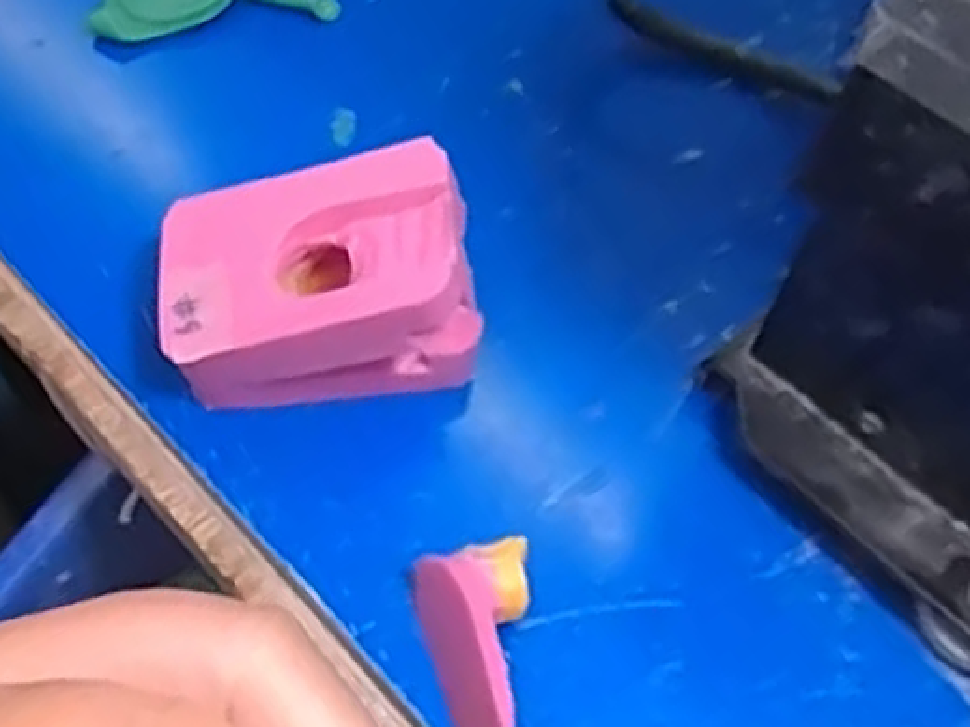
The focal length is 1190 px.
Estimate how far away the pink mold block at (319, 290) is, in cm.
28.5
